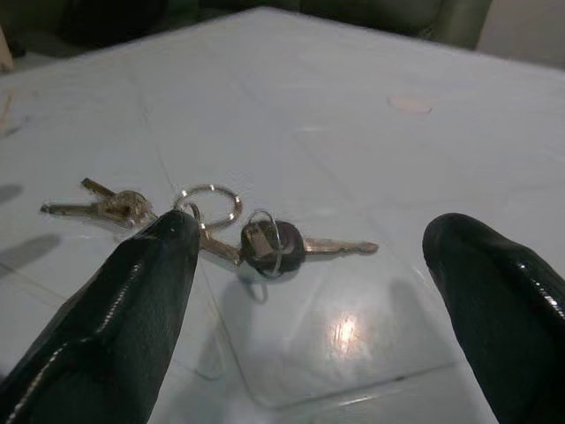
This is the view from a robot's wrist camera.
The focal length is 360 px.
In terms of distance to the camera, between the spot at pixel (x=169, y=300) and the spot at pixel (x=454, y=145) the larger belongs to the spot at pixel (x=454, y=145).
The camera is separated from the spot at pixel (x=352, y=139) by 12.9 inches.
Looking through the camera, the spot at pixel (x=350, y=302) is about 7.0 inches away.
Measured from the camera, the spot at pixel (x=438, y=262) is 3.8 inches away.
Compared with the spot at pixel (x=429, y=261), the spot at pixel (x=329, y=385) is farther from the lens by 1.6 inches.
